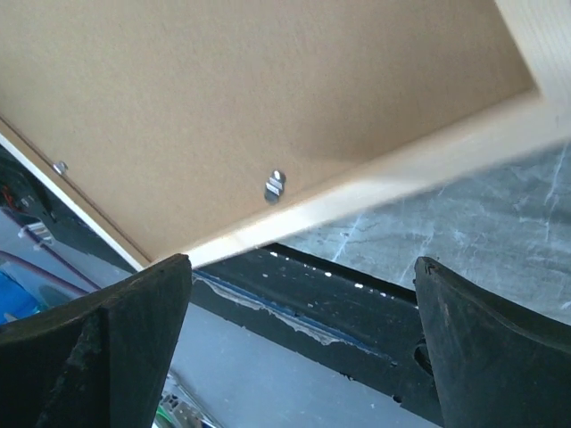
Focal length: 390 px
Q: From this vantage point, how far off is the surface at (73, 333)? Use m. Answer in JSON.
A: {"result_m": 0.081}
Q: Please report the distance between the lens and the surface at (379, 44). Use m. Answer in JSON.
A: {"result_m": 0.138}
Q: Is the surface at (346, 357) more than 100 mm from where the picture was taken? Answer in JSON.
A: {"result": true}
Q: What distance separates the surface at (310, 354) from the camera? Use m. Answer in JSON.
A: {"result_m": 0.317}
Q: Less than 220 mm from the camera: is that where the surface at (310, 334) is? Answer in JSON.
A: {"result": false}
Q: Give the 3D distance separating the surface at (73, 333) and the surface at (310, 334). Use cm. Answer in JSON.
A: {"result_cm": 23.1}
